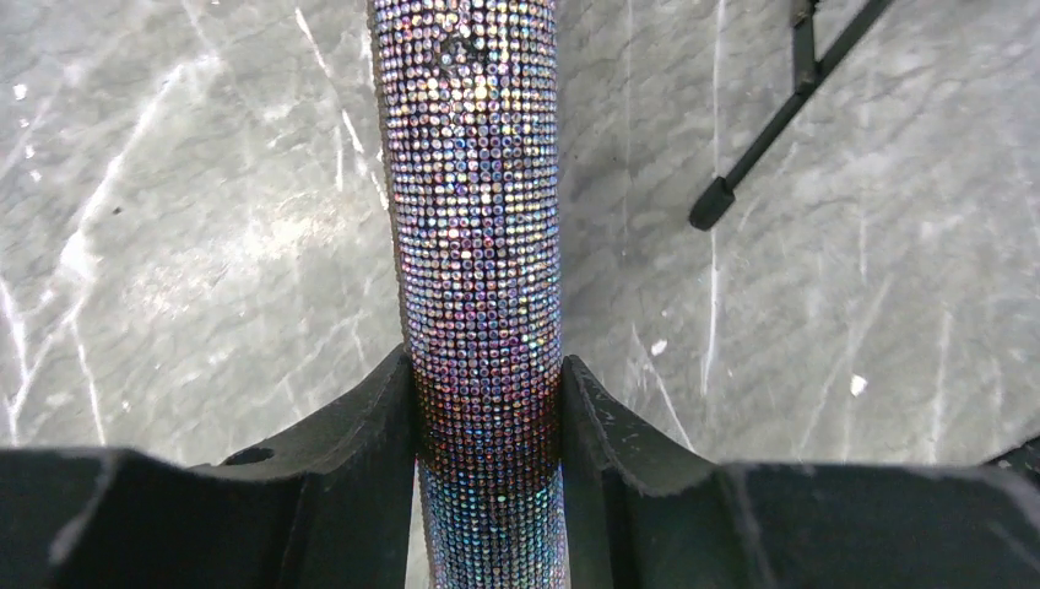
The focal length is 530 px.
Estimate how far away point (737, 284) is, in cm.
24.0
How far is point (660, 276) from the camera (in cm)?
23.4
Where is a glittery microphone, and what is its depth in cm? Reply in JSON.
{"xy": [464, 54], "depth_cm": 9.6}
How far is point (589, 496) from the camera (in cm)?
7.9
